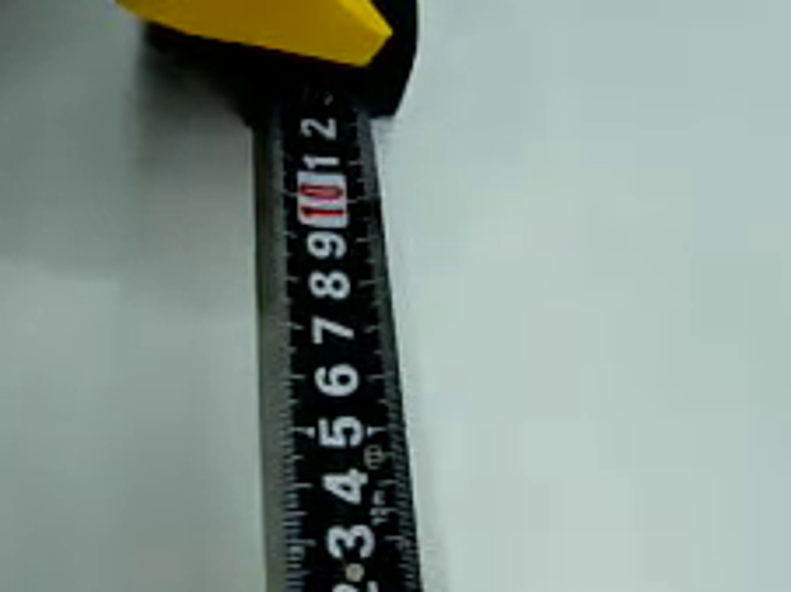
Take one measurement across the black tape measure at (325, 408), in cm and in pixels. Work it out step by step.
Real size ≈ 2.3 cm
Opposite edges: (266, 414), (399, 402)
Size in the image = √((399 − 266)² + (414 − 402)²) = 134 px
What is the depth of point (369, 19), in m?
0.132
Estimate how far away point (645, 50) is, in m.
0.183
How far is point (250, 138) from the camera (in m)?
0.173
